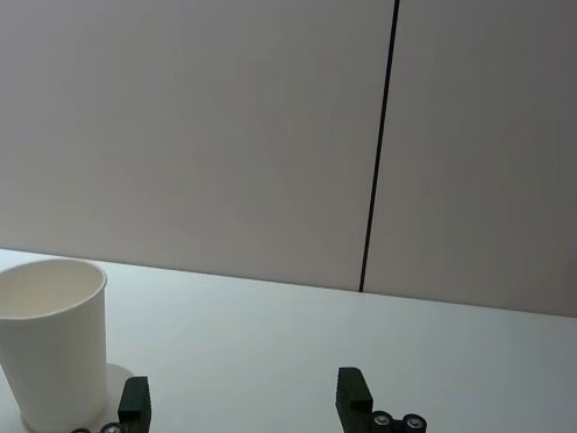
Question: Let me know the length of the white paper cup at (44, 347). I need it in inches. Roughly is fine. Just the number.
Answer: 5

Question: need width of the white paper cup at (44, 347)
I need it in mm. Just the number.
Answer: 72

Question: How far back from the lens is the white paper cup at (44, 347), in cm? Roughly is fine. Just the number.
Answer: 29

